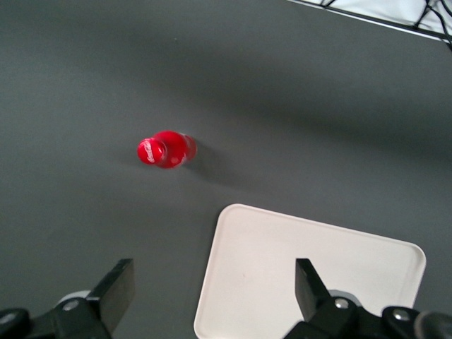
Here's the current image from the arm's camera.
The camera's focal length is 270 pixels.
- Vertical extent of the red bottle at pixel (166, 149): 175 millimeters
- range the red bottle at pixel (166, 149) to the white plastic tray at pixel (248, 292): 324 millimeters
